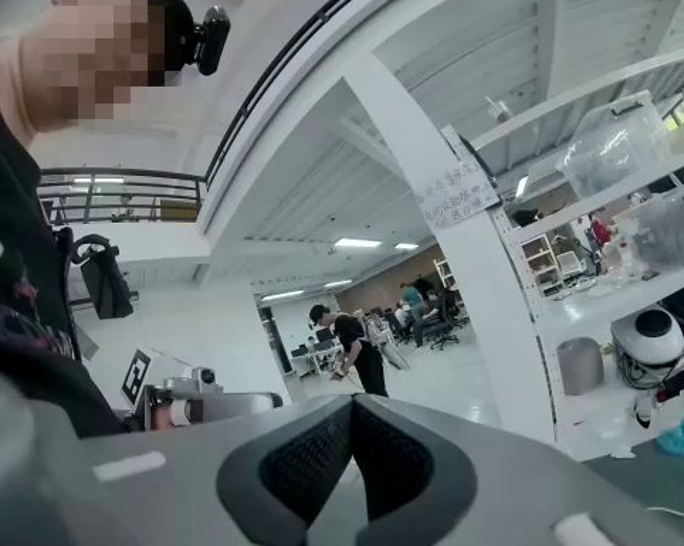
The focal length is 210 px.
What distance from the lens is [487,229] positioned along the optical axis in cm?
69.4

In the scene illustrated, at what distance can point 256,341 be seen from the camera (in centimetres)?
366.3

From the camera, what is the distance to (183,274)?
117.38 inches

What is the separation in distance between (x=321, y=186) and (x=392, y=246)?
271.1cm

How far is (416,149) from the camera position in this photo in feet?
2.757

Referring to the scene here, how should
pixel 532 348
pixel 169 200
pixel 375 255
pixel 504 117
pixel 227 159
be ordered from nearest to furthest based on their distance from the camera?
pixel 532 348 < pixel 504 117 < pixel 227 159 < pixel 169 200 < pixel 375 255

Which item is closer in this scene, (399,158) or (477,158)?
(477,158)

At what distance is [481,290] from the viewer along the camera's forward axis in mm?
714

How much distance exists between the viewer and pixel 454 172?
0.752m

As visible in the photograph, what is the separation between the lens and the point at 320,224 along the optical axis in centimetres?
334.3

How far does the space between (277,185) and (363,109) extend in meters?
1.009

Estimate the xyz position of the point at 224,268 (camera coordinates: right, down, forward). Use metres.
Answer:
(-2.015, -0.100, 3.473)

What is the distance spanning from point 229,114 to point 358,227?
273.2cm

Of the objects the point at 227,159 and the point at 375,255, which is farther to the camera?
the point at 375,255

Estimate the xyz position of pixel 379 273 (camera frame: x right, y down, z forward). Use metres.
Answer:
(0.935, -0.007, 5.264)

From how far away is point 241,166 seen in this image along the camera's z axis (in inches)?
69.78

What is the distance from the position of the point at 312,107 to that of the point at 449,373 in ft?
11.942

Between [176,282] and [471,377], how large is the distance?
4.709 metres

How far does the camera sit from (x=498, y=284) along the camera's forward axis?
67.4 centimetres

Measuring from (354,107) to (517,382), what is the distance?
2.178 meters

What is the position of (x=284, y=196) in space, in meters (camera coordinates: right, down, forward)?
(-0.654, -0.875, 2.367)

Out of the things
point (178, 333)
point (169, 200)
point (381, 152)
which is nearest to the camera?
point (381, 152)

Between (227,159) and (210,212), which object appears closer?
(227,159)
